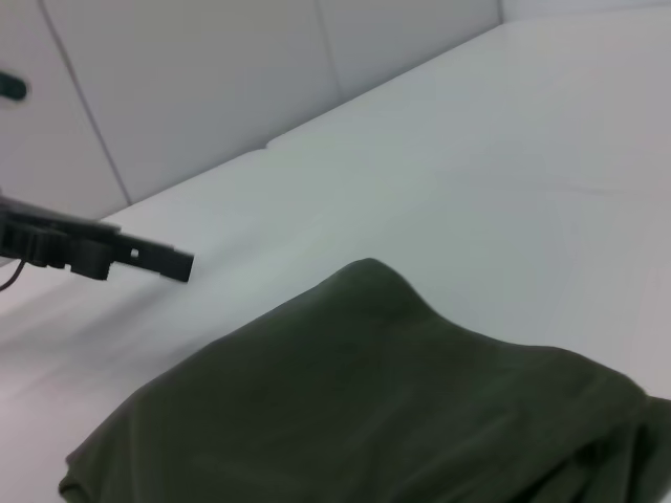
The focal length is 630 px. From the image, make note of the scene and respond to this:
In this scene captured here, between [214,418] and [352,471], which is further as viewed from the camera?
[214,418]

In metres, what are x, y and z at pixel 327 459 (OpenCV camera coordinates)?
(-0.007, 0.110, 0.340)

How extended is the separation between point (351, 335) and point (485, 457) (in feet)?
0.483

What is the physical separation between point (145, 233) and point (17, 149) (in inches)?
7.93

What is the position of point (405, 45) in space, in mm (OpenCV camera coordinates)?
(111, -362, 1111)

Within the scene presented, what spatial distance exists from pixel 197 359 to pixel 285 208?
0.284m

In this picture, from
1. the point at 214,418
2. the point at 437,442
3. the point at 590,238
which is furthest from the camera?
the point at 590,238

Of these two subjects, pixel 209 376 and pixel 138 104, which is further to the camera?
pixel 138 104

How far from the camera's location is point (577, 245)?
0.457 metres

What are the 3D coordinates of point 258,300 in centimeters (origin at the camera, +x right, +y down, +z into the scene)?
(-6.9, 3.9, 52.5)

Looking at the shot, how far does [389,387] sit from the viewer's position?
1.233 ft

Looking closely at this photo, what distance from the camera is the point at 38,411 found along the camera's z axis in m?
0.478

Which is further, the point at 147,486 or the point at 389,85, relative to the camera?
the point at 389,85

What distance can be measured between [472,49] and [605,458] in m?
0.949

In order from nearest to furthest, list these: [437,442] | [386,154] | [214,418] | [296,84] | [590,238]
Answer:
[437,442] → [214,418] → [590,238] → [386,154] → [296,84]

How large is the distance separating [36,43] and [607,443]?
2.563 ft

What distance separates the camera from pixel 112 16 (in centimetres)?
83.0

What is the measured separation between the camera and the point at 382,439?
34.0 centimetres

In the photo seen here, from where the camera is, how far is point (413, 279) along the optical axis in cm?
48.1

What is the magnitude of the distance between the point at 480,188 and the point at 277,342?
26.1cm

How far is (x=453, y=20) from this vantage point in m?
1.155

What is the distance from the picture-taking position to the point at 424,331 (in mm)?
414

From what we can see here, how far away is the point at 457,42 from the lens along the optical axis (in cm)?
117.5
